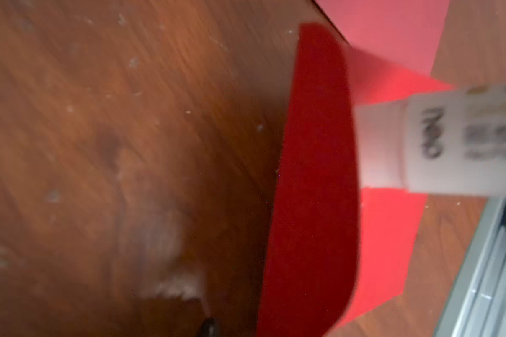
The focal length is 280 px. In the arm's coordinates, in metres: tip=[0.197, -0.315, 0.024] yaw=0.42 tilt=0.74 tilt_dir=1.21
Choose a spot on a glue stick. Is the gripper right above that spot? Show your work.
Glue stick: pixel (469, 139)
Where the gripper would land: (240, 312)
Error right in the picture ≈ 0.018 m
Error up in the picture ≈ 0.054 m
Picture right, in the arm's axes = (cos(yaw), sin(yaw)) = (cos(0.42), sin(0.42)) = (0.913, 0.408)
Picture up, in the arm's axes = (-sin(yaw), cos(yaw)) = (-0.408, 0.913)
Move = error right · picture right + error up · picture up = 0.018 · (0.913, 0.408) + 0.054 · (-0.408, 0.913) = (-0.006, 0.057) m
Goal = tip + move = (0.197, -0.315) + (-0.006, 0.057) = (0.191, -0.258) m
Length of the move = √((-0.006)² + 0.057²) = 0.057 m
Lined up (within 0.02 m)? 0.057 ≥ 0.02, so no
